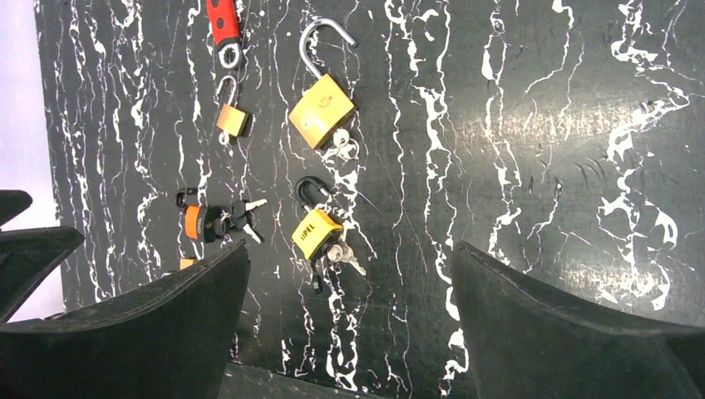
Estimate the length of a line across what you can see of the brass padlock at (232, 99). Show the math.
Physical span ≈ 7.5 cm
Endpoints: (231, 136), (233, 77)
Apparent span = √((233 − 231)² + (136 − 77)²) = 59 px
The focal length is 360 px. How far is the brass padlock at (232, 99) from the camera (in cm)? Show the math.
Depth = focal length × physical span ÷ apparent span = 360 × 7.5 ÷ 59 = 45.8 cm
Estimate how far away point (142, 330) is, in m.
0.074
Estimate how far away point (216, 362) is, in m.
0.114
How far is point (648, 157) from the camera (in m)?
0.281
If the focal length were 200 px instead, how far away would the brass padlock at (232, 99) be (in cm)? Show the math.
Depth = focal length × physical span ÷ apparent span = 200 × 7.5 ÷ 59 = 25.4 cm
